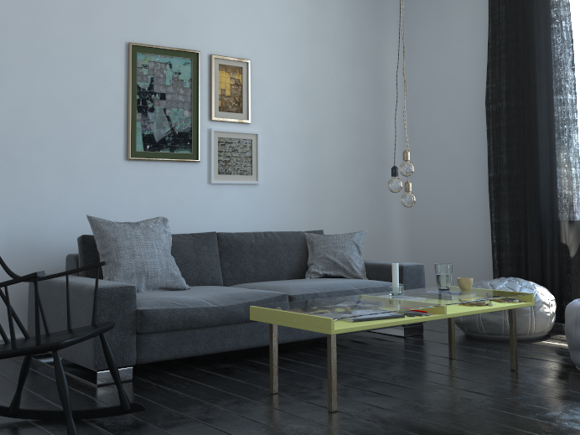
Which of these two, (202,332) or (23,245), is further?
(23,245)

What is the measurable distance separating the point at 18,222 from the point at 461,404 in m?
2.88

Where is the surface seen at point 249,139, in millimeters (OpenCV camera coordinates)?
(-312, -599, 5648)

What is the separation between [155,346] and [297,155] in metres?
2.44

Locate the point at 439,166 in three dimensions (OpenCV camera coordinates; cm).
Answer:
(131, -45, 640)

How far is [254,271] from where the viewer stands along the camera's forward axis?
5.13 meters

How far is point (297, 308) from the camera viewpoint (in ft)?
28.7

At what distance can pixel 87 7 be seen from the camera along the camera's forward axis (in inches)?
192

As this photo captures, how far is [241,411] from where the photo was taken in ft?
10.5

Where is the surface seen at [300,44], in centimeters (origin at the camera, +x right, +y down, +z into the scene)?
(8, -142, 595)

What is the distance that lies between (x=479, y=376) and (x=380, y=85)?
132 inches

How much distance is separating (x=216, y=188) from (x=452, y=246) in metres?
2.15

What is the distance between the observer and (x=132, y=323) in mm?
3835

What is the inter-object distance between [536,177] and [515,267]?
28.0 inches

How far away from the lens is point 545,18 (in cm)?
535

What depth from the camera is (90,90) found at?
4.89m

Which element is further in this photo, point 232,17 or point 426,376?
point 232,17

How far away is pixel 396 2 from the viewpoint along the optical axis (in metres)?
6.62

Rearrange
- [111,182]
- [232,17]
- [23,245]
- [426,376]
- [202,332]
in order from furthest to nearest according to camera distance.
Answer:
[232,17]
[111,182]
[23,245]
[202,332]
[426,376]

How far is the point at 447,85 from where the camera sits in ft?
20.7

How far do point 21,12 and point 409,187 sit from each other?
2.72m

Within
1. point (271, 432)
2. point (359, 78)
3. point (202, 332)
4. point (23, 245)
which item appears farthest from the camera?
point (359, 78)
